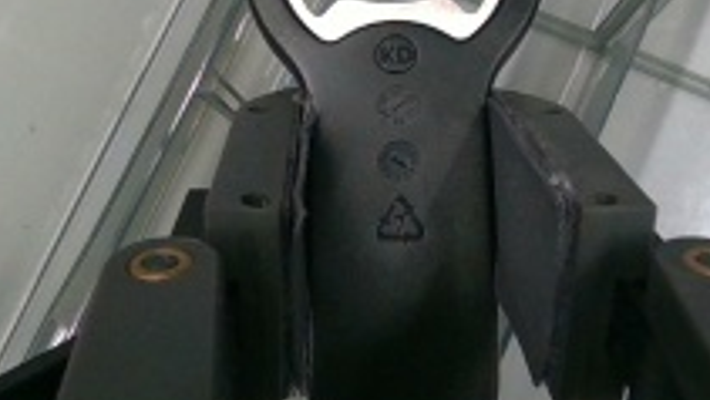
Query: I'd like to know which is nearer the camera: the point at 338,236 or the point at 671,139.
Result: The point at 338,236.
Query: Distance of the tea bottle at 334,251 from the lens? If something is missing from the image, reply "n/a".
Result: n/a
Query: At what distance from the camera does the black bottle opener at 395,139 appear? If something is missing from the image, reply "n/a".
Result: 9.0 cm.
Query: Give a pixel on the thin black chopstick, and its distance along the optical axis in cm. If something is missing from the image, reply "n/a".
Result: n/a
